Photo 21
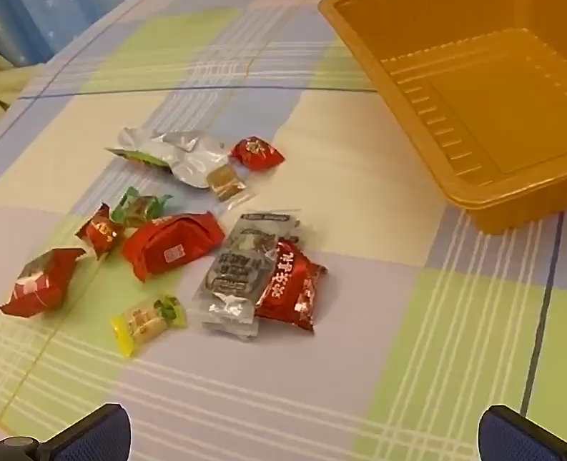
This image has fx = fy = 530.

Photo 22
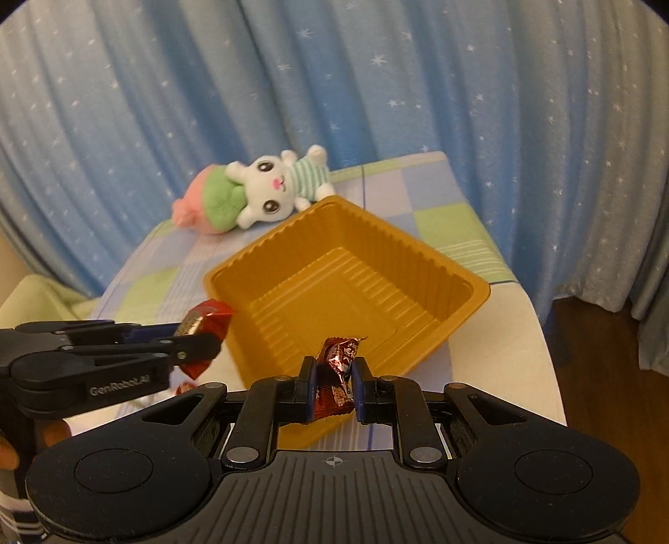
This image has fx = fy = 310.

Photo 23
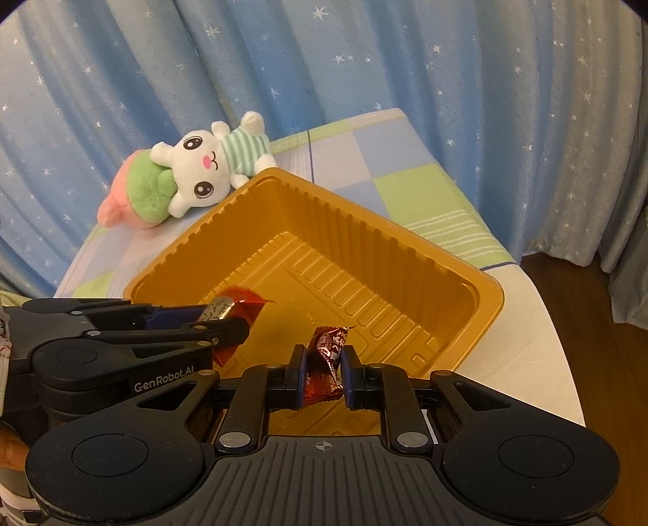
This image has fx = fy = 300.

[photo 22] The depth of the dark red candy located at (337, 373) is 136 mm.
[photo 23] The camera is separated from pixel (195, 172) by 395 mm.
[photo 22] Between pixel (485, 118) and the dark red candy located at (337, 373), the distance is 763 mm.
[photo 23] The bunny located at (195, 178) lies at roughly 399 mm from the camera.
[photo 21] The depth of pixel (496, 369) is 245 mm.
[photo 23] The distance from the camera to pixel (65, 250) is 765 mm.
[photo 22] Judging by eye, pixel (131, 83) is 557 mm from the camera.
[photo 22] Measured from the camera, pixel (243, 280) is 404 mm away.
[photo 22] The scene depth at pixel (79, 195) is 777 mm.
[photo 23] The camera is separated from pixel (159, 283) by 286 mm.
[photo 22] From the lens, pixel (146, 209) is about 854 mm away.
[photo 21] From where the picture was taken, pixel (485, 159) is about 342 mm away.
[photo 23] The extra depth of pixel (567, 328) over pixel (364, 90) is 329 mm.
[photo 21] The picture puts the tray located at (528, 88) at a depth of 385 mm.
